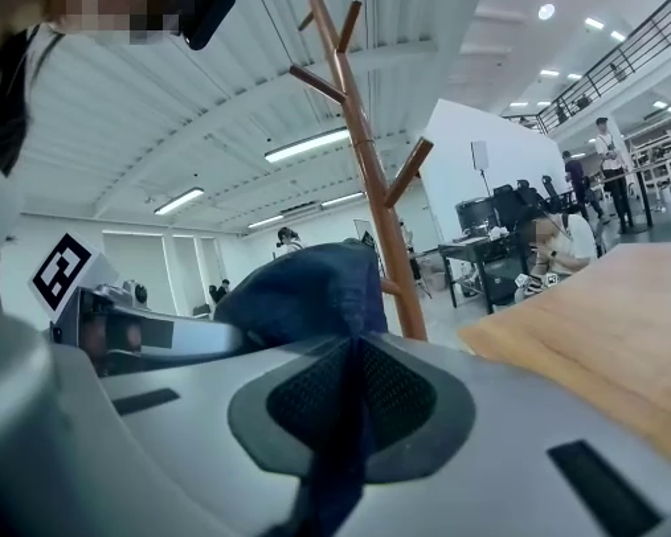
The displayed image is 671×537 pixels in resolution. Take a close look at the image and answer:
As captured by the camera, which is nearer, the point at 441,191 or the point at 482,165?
the point at 482,165

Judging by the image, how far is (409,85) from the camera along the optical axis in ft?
5.921

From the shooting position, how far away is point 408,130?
2879 millimetres

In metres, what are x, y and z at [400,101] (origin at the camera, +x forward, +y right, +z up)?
(2.132, 0.884, 2.349)

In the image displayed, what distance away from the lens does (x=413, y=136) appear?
280.2 cm

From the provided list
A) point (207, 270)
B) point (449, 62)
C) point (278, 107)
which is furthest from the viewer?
point (207, 270)

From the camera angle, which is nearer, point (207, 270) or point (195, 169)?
point (195, 169)

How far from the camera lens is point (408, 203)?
5686mm

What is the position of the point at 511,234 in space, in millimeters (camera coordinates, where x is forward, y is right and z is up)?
(1325, 1506, 246)

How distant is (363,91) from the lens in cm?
188.1

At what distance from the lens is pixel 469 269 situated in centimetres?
220.3

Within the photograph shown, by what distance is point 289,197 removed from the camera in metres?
4.952

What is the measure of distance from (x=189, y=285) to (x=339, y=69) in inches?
249.15

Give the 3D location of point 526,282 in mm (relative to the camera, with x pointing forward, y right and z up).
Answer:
(1018, 1275, -140)

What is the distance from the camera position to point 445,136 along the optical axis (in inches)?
112.18

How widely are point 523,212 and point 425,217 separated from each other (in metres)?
4.943

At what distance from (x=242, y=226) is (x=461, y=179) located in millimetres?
5307

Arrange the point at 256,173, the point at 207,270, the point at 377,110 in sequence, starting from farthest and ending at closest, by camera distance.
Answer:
1. the point at 207,270
2. the point at 256,173
3. the point at 377,110

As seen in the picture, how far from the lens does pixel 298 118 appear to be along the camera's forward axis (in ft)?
7.229

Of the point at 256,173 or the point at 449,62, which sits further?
the point at 256,173

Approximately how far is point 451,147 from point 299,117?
8.907 feet

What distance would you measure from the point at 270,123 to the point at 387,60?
5.406 feet

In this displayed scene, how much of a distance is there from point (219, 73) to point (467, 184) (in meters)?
3.835
